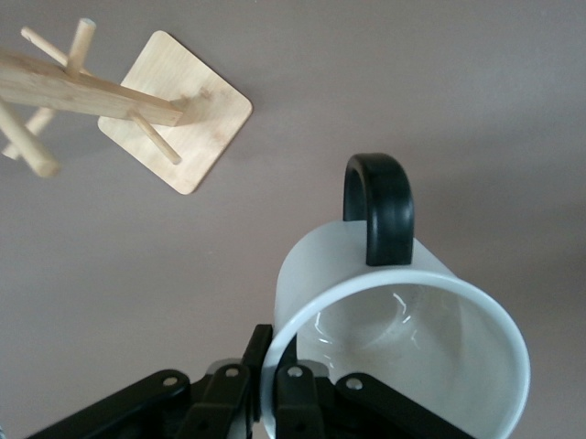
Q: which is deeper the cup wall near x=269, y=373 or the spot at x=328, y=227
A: spot at x=328, y=227
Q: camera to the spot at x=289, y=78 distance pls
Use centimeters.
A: 47.0
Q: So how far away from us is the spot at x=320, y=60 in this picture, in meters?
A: 0.463
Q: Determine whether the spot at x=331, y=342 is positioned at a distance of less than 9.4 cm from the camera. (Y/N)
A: N.
